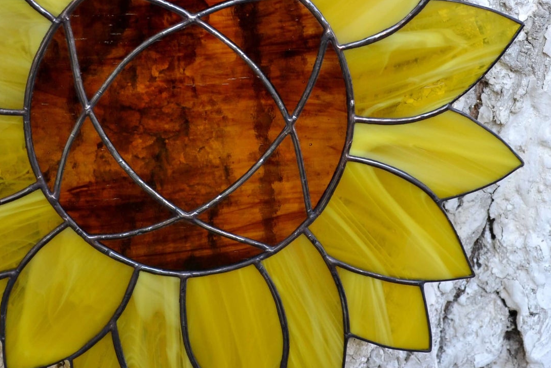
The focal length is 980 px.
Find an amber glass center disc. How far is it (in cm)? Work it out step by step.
Pixel: (190, 114)
Opposite edges: (34, 156), (341, 72)
Size in pixels = √((341 - 34)² + (156 - 72)²) = 318 px
Physical size ≈ 14.1 cm
Distance from the camera = focal length · physical size / size in pixels = 980 · 14.1 / 318 = 43.5 cm
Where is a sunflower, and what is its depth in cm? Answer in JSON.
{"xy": [185, 97], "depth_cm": 43.4}
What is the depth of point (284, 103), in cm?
43.3
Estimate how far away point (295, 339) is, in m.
0.454
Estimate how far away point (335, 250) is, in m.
0.451
